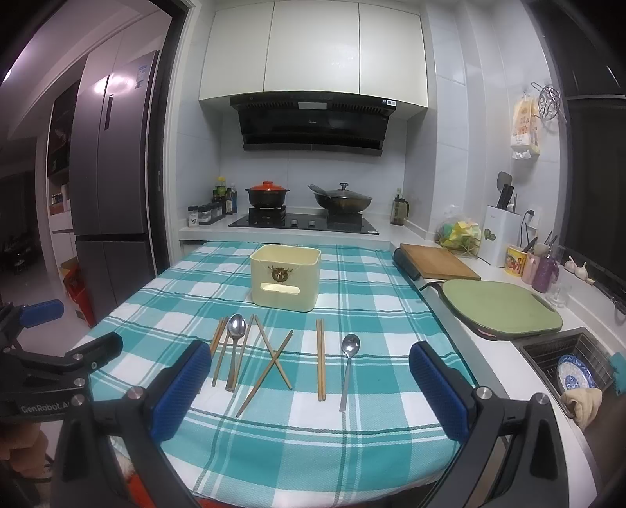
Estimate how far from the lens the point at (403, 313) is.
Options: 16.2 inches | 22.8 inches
22.8 inches
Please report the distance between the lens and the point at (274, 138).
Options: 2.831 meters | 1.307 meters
1.307 meters
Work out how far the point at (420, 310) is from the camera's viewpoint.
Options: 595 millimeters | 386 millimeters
595 millimeters
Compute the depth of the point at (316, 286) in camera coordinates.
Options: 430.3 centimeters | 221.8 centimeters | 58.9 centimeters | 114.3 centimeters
58.9 centimeters
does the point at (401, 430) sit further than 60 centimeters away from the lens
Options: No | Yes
No
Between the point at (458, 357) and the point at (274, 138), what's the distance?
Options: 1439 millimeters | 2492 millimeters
1439 millimeters
